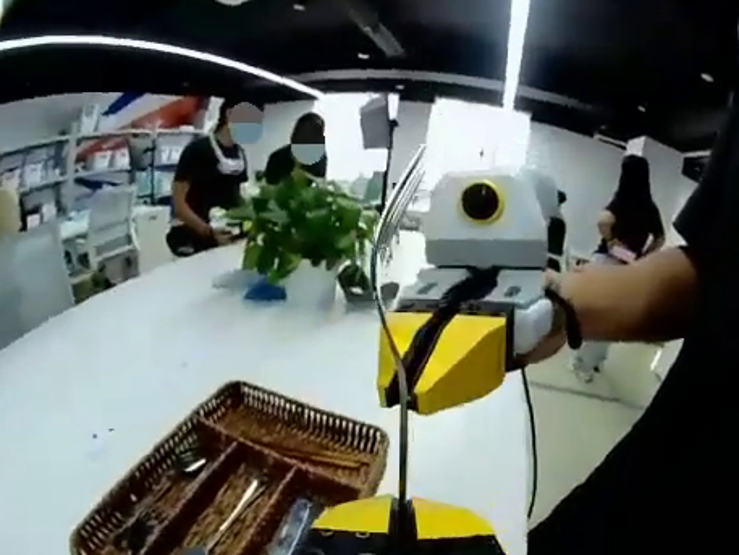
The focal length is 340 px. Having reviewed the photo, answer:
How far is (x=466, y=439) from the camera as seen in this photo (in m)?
0.447

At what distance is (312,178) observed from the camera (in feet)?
2.869

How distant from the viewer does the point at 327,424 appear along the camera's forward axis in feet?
1.376

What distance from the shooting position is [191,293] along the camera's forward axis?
86.4cm

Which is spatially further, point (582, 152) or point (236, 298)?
point (582, 152)

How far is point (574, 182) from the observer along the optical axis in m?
4.437

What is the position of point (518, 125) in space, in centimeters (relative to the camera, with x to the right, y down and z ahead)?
(220.6, -245.4, 458.4)

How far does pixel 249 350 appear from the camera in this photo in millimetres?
631

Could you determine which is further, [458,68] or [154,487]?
[458,68]

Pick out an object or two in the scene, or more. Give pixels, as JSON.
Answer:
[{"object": "white counter", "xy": [63, 397]}]

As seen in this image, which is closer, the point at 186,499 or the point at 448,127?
the point at 186,499

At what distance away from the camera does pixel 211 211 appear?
54.07 inches

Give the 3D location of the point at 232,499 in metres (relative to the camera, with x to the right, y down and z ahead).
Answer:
(-0.167, 0.244, 0.309)

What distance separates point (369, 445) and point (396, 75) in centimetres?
504.9

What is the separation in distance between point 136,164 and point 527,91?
4.792 metres

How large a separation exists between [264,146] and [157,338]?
5.907m

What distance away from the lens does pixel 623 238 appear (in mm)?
1583

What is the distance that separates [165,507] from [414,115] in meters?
5.750
